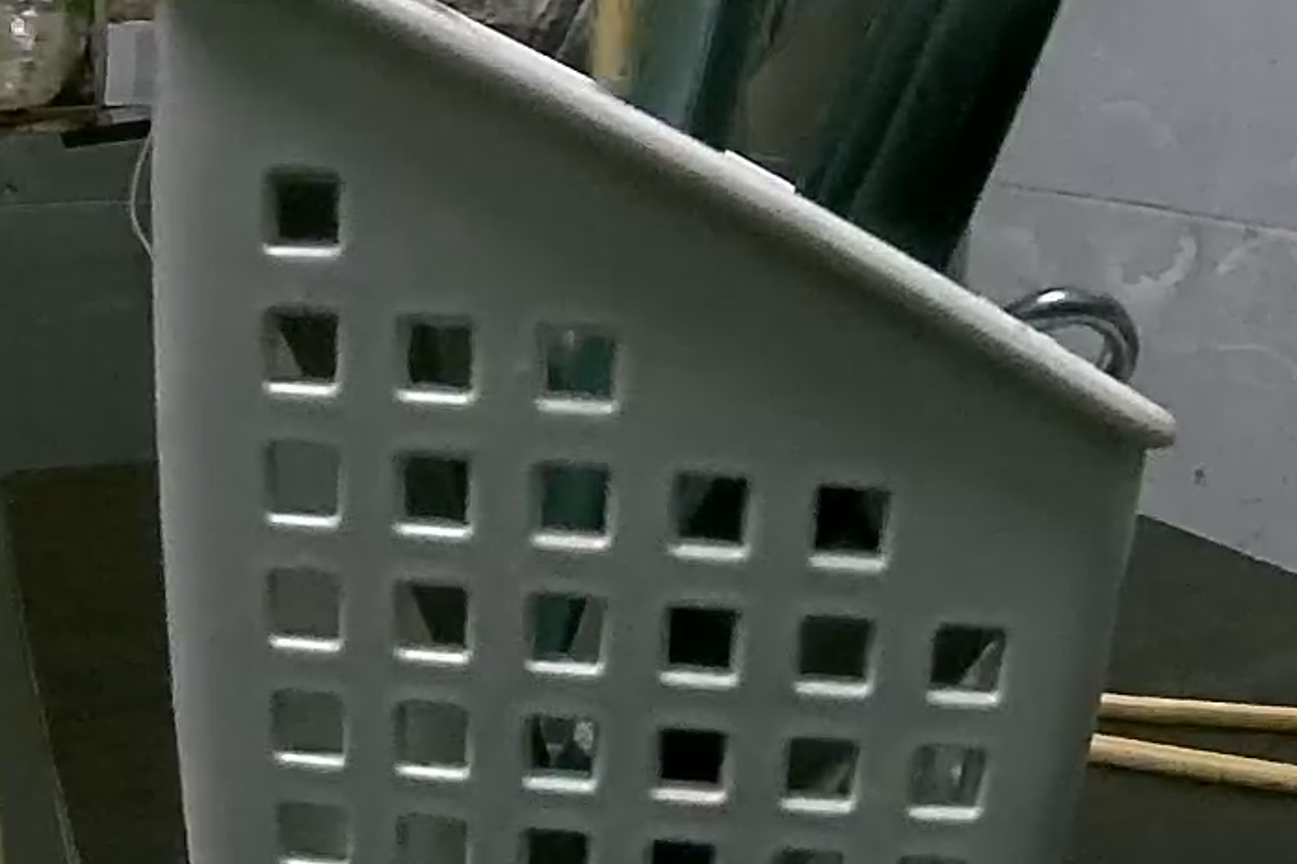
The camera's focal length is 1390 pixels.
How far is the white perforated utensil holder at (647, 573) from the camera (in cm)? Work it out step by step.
Actual size ≈ 7.1 cm
Edge pixels: (168, 572), (1129, 531)
Apparent size = √((1129 - 168)² + (572 - 531)²) = 962 px
Distance from the camera = focal length · actual size / apparent size = 1390 · 7.1 / 962 = 10.3 cm
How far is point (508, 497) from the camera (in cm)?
9.7
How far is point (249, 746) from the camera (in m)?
0.10
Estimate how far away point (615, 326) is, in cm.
9.2
